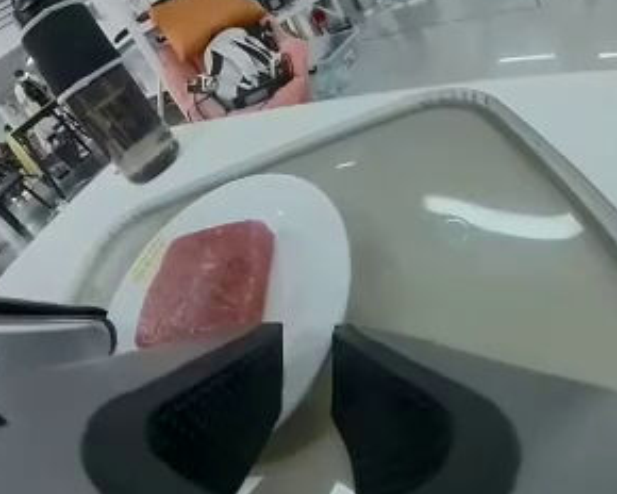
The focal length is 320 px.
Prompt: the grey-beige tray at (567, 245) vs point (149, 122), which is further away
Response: point (149, 122)

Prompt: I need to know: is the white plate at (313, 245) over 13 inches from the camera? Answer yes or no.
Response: no

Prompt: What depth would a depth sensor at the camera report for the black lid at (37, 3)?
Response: roughly 8.3 inches

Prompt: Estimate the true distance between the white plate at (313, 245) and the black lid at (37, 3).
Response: roughly 14.8 inches

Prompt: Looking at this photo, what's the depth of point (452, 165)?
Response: roughly 6.7 inches

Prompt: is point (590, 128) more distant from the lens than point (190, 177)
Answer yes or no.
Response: no

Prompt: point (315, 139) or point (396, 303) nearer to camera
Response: point (396, 303)

